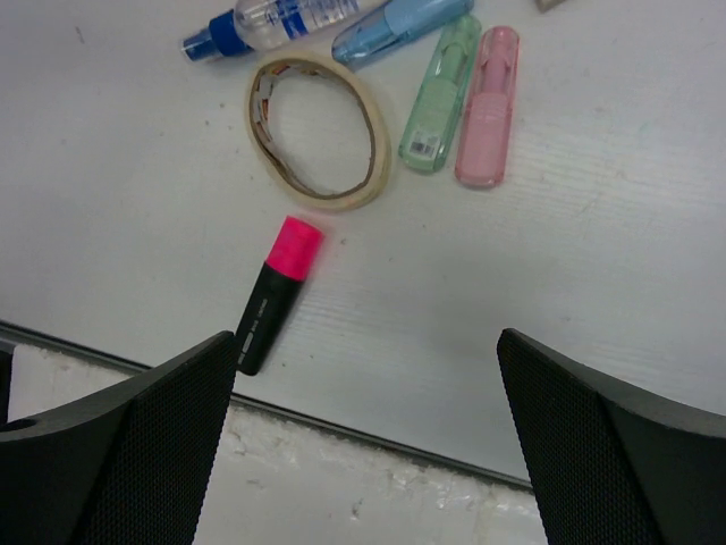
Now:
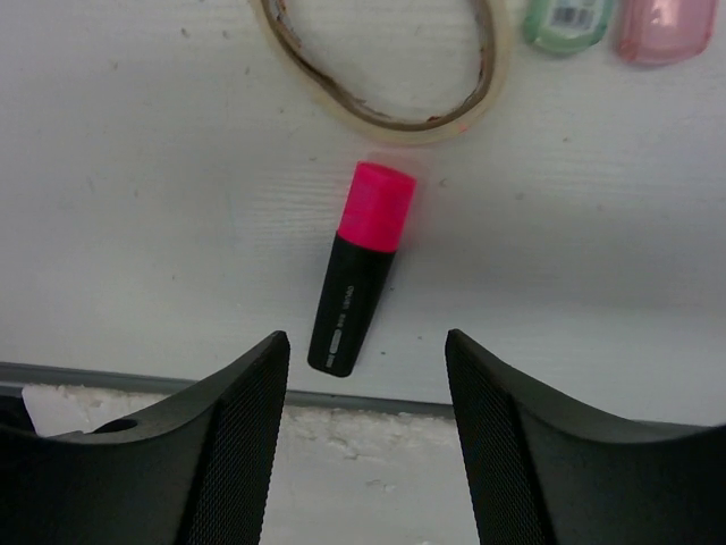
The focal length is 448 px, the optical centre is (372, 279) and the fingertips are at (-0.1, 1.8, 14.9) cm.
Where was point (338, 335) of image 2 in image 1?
[250, 337]
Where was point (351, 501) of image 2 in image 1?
[231, 497]
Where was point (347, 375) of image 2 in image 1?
[253, 375]
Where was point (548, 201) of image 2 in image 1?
[408, 265]
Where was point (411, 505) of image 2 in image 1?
[278, 511]
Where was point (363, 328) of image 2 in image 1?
[271, 337]
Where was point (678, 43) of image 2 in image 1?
[485, 173]
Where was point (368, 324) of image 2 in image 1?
[275, 335]
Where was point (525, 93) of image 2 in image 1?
[399, 191]
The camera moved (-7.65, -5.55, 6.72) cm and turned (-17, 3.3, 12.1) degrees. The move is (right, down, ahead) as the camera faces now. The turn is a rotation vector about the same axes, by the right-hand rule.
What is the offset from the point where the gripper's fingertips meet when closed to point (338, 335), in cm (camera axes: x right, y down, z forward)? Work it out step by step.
Match in image 1: (250, 337)
Lens distortion: small
Corrected for the turn = (250, 337) rotated by (17, -3.3, -12.1) degrees = (223, 232)
Disparity in x = 223 - 338 = -115 px
Pixels from centre = 223 - 372 = -149 px
Depth = (focal length × move right - pixels from centre × move ahead) / disparity = (448 × (-7.65) - (-149) × 6.72) / (-115) = (-3427.2 - (-1001.28)) / (-115) = -2425.92 / (-115) = 21.1 cm
Right of the camera = (x - centre x) × depth / focal length = (338 - 372) × 21.1 / 448 = -1.6 cm
Down from the camera = (y - centre y) × depth / focal length = (335 - 279) × 21.1 / 448 = 2.6 cm
From the fingertips = (right, down, depth) - fingertips = (-1.6, 2.6, 21.1) - (-0.1, 1.8, 14.9) = (-1.5, 0.8, 6.2) cm
Is that point where the fingertips would close? no
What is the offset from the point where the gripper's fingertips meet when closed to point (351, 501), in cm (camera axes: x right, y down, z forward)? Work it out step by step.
Match in image 1: (231, 497)
Lens distortion: small
Corrected for the turn = (231, 497) rotated by (17, -3.3, -12.1) degrees = (250, 377)
Disparity in y = 377 - 501 = -124 px
Pixels from centre = 377 - 279 = 98 px
Depth = (focal length × move down - pixels from centre × move ahead) / disparity = (448 × (-5.55) - 98 × 6.72) / (-124) = (-2486.4 - 658.56) / (-124) = -3144.96 / (-124) = 25.4 cm
Right of the camera = (x - centre x) × depth / focal length = (351 - 372) × 25.4 / 448 = -1.2 cm
Down from the camera = (y - centre y) × depth / focal length = (501 - 279) × 25.4 / 448 = 12.6 cm
From the fingertips = (right, down, depth) - fingertips = (-1.2, 12.6, 25.4) - (-0.1, 1.8, 14.9) = (-1.1, 10.8, 10.5) cm
Is that point where the fingertips would close? no
